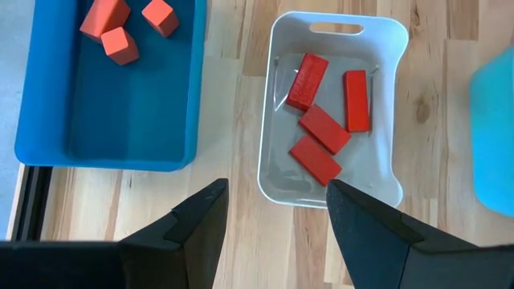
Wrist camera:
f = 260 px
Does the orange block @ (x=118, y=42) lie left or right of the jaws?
left
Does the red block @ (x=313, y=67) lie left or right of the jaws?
right
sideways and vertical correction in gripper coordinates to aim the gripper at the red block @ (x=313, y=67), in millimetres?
53 millimetres right, 40 millimetres up
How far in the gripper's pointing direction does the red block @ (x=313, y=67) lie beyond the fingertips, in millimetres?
222 millimetres
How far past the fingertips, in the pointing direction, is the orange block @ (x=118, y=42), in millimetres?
243 millimetres
